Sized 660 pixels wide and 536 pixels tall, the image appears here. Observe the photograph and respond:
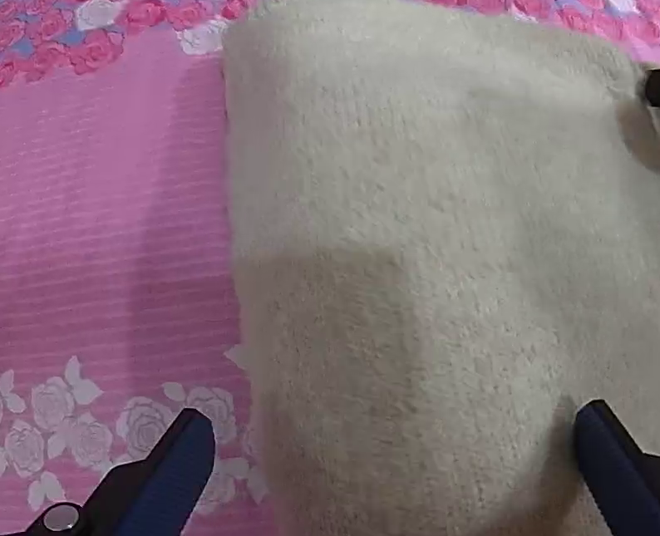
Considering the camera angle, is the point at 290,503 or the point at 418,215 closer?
the point at 290,503

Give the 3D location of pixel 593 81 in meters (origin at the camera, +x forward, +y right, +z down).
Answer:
(0.212, 0.126, -0.092)

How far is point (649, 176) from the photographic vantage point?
190 millimetres

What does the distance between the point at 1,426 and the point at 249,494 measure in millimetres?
116

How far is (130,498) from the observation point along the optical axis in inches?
3.23

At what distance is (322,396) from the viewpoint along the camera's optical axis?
0.137 m

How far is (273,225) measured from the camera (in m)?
0.165

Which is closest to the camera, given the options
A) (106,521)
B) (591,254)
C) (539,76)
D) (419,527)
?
(106,521)

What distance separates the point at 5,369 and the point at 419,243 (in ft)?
0.616

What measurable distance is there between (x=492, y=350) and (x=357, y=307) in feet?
0.134

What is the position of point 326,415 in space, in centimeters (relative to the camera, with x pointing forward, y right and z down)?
(13.5, -0.2, 4.0)

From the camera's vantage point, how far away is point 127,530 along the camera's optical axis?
7.6cm

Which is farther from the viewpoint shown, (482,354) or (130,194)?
(130,194)

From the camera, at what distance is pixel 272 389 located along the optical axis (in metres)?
0.145

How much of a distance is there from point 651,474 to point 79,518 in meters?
0.107

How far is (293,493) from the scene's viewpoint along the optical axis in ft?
0.430

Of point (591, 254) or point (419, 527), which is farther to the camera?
point (591, 254)

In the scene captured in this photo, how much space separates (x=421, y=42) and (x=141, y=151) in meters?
0.144

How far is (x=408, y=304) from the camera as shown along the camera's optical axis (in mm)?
144

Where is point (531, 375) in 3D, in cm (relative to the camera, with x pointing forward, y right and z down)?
(13.9, 5.8, 3.2)

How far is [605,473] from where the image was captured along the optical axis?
99mm

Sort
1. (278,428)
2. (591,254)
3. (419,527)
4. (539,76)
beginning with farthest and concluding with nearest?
(539,76), (591,254), (278,428), (419,527)

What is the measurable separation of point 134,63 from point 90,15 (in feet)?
0.227
